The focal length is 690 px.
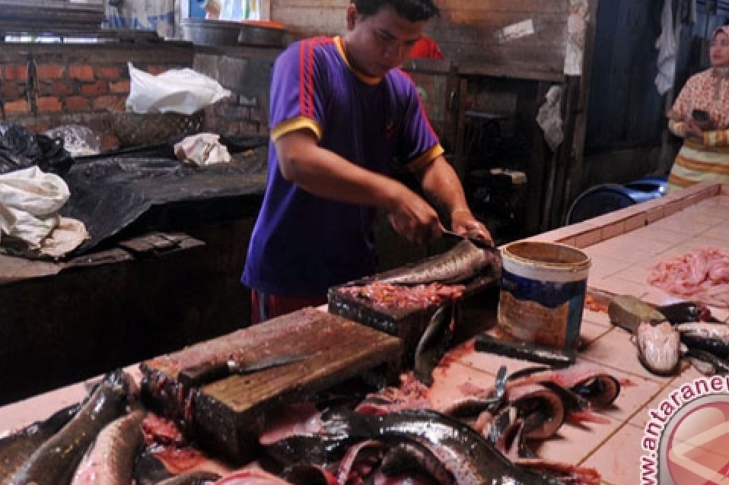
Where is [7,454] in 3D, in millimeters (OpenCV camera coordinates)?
(-860, 510, 1661)

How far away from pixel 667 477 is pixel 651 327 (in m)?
0.98

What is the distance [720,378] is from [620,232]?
2.44 m

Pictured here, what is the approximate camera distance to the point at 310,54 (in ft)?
9.89

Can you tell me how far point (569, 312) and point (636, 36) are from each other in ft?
25.2

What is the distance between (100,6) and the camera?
8169mm

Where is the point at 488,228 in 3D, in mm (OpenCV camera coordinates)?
(1343, -153, 7524)

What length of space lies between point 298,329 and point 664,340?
1395 mm

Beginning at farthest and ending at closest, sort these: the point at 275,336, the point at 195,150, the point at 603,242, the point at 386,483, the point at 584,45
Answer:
the point at 584,45 → the point at 195,150 → the point at 603,242 → the point at 275,336 → the point at 386,483

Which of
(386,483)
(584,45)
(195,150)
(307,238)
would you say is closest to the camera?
(386,483)

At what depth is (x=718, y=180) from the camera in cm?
683

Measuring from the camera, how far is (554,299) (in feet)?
8.28

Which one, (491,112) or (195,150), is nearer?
(195,150)

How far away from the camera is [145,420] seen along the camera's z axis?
1915 mm

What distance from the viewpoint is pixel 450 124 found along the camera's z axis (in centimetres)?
621

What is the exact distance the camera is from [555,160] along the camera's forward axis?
26.5 ft

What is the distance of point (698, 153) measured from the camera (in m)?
7.04

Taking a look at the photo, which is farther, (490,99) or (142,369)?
(490,99)

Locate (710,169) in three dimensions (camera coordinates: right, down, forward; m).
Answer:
(3.44, -0.72, 6.95)

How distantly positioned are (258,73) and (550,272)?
17.0ft

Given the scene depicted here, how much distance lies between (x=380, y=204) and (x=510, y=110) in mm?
5701

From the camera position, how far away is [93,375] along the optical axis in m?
4.33

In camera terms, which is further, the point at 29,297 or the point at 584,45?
the point at 584,45
